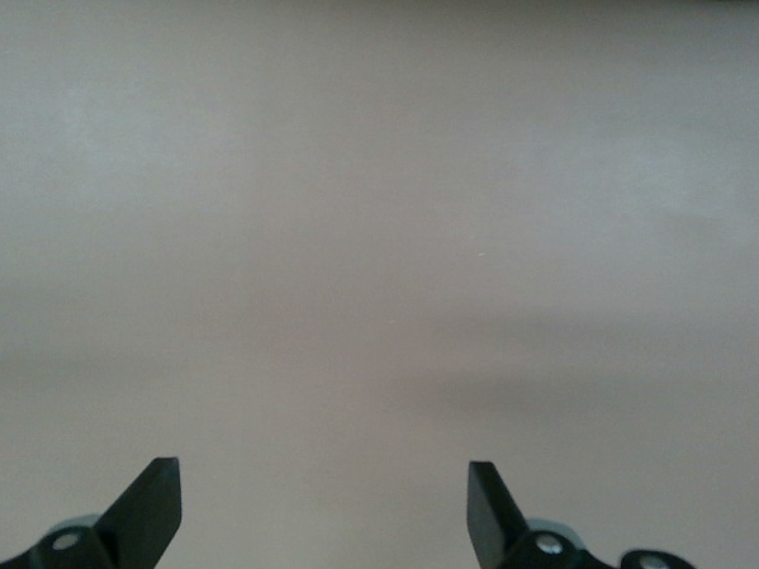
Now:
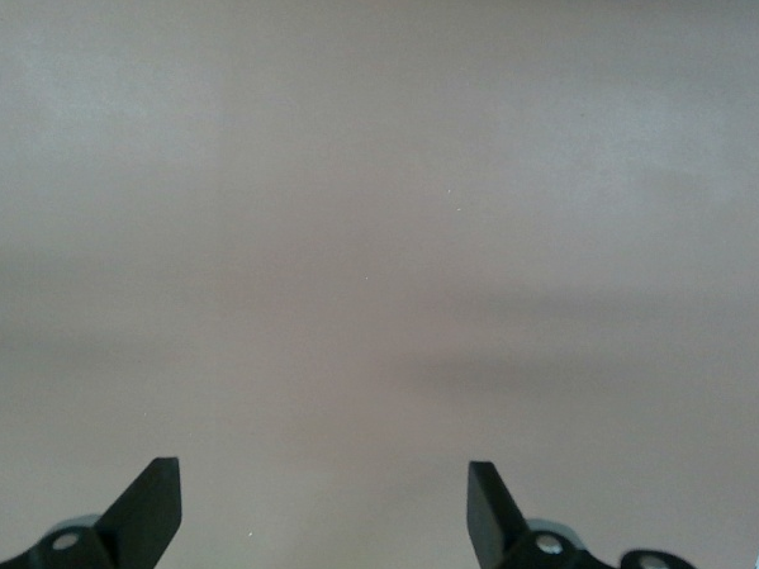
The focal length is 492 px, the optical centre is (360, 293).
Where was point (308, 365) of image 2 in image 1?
[333, 407]
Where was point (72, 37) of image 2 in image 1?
[113, 95]
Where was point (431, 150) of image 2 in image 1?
[454, 197]
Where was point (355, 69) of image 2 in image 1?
[380, 121]
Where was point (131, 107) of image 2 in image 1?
[165, 158]
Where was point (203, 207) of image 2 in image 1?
[232, 253]
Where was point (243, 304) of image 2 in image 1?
[270, 347]
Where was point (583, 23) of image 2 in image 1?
[599, 76]
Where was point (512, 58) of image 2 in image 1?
[531, 110]
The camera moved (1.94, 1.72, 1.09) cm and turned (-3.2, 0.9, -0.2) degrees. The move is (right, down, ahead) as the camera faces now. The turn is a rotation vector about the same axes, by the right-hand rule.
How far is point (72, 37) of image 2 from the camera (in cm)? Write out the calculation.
In image 1: (113, 95)
Lens distortion: small
With the camera's turn undone = (113, 95) rotated by (3.2, -0.9, 0.2) degrees = (98, 60)
Disparity in x = 98 - 72 = 26 px
Pixels from centre = 98 - 360 = -262 px
Depth = (focal length * move right - pixels from centre * move ahead) / disparity = (492 * 1.94 - (-262) * 1.09) / 26 = (954.48 - (-285.58)) / 26 = 1240.06 / 26 = 47.7 cm
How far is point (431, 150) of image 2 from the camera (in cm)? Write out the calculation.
In image 1: (454, 197)
Lens distortion: small
With the camera's turn undone = (454, 197) rotated by (3.2, -0.9, 0.2) degrees = (448, 169)
Disparity in y = 169 - 150 = 19 px
Pixels from centre = 169 - 293 = -124 px
Depth = (focal length * move down - pixels from centre * move ahead) / disparity = (492 * 1.72 - (-124) * 1.09) / 19 = (846.24 - (-135.16)) / 19 = 981.4 / 19 = 51.7 cm
